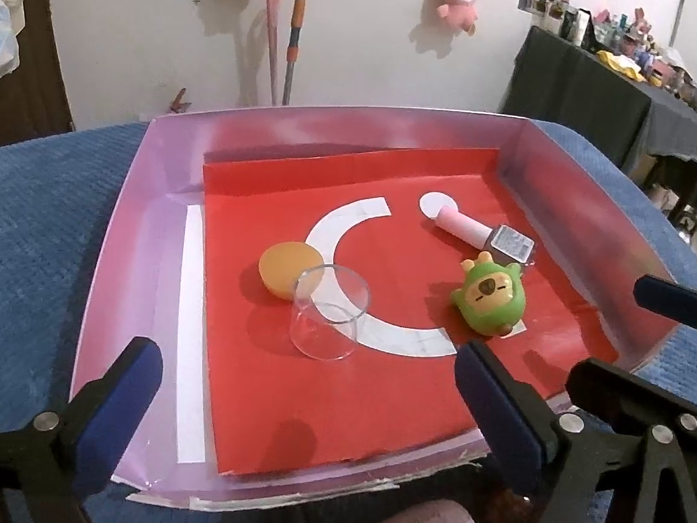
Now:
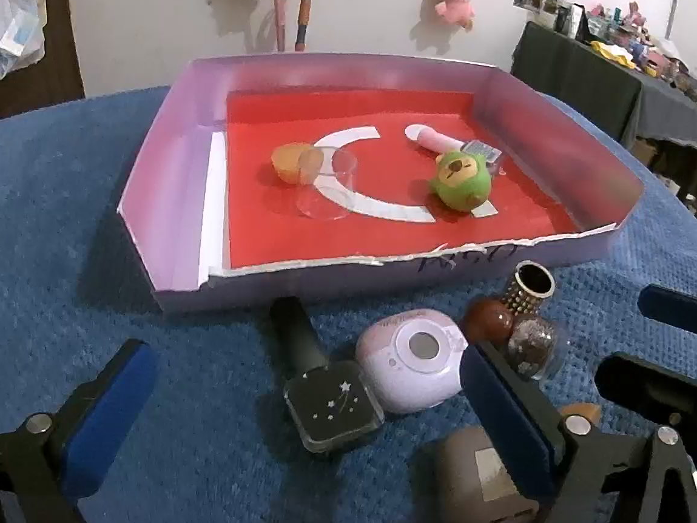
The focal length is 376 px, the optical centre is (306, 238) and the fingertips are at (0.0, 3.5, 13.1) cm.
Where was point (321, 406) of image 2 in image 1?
out of view
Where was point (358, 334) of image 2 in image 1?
out of view
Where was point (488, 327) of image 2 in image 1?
[505, 516]
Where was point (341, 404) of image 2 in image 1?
out of view
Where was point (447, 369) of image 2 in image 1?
out of view
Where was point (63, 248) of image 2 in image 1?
[21, 380]
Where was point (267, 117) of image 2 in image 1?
[253, 186]
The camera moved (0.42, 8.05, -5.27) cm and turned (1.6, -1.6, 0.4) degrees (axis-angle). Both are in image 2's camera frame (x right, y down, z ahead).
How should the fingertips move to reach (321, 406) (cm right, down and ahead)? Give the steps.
Same point in image 1: out of view, so can't triangulate
Depth ≈ 13.4 cm
Right of the camera ≈ 0.6 cm
Down from the camera ≈ 6.4 cm
From the fingertips = (right, down, depth) - fingertips = (0.6, 6.4, 13.4) - (0.0, 3.5, 13.1) = (0.6, 2.9, 0.3) cm
Is that point where the fingertips would close? no
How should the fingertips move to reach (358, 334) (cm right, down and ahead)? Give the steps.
Same point in image 1: out of view, so can't triangulate
Depth ≈ 17.9 cm
Right of the camera ≈ 2.6 cm
Down from the camera ≈ 4.7 cm
From the fingertips = (right, down, depth) - fingertips = (2.6, 4.7, 17.9) - (0.0, 3.5, 13.1) = (2.6, 1.2, 4.8) cm
Is that point where the fingertips would close? no
